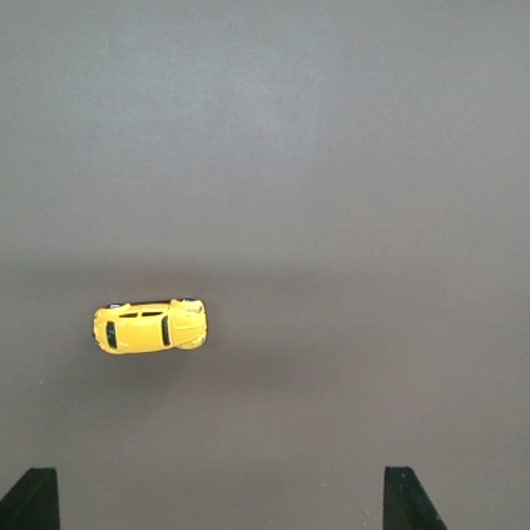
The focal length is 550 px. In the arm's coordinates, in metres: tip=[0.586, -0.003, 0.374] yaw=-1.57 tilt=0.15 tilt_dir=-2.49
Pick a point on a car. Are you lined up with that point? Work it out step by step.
Car: pixel (150, 325)
Going straight down, the gripper lands at: (211, 252)
Offset right in the picture ≈ -0.058 m
Offset up in the picture ≈ -0.059 m
Picture right, in the arm's axes = (cos(yaw), sin(yaw)) = (cos(-1.57), sin(-1.57)) = (0.001, -1.000)
Picture up, in the arm's axes = (-sin(yaw), cos(yaw)) = (1.000, 0.001)
Move = offset right · picture right + offset up · picture up = -0.058 · (0.001, -1.000) + (-0.059) · (1.000, 0.001) = (-0.059, 0.058) m
Goal = tip + move = (0.586, -0.003) + (-0.059, 0.058) = (0.527, 0.055) m
Length of the move = √((-0.059)² + 0.058²) = 0.083 m
Lined up (within 0.02 m)? 0.083 ≥ 0.02, so no
